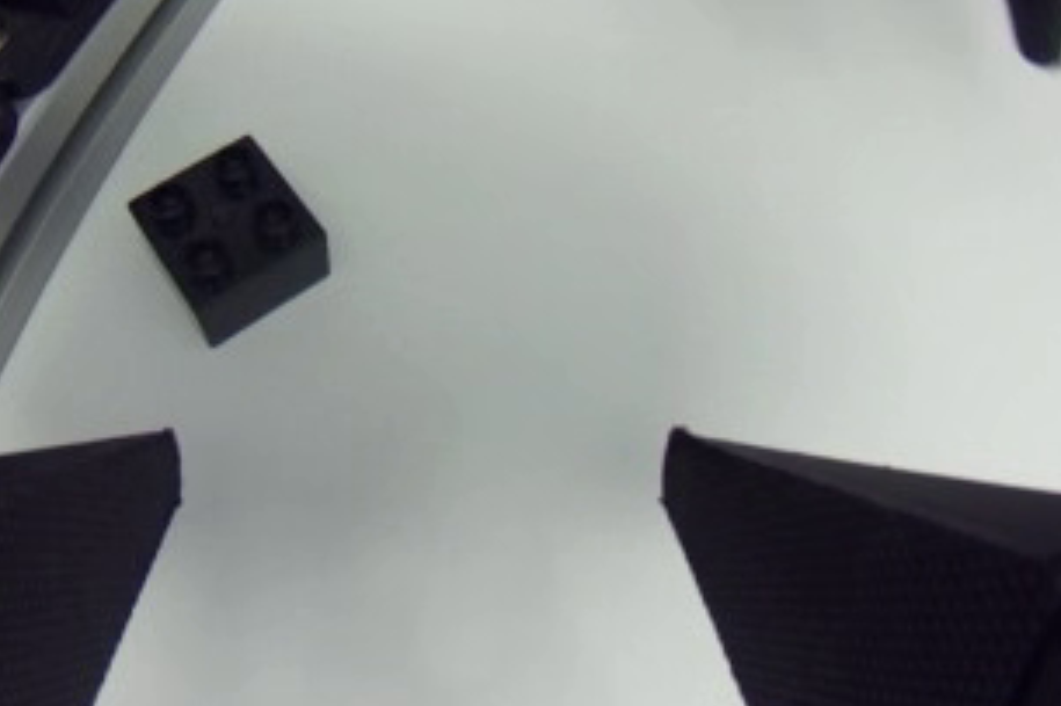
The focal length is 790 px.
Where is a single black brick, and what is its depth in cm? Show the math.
Location: (231, 231)
Endpoints: (191, 164), (276, 303)
Size in pixels = sqrt((276 - 191)**2 + (303 - 164)**2) = 163 px
Real size ~ 3.6 cm
Depth = focal length * real size / size in pixels = 790 * 3.6 / 163 = 17.4 cm
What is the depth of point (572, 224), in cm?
18.9
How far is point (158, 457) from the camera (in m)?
0.097
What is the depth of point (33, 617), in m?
0.064
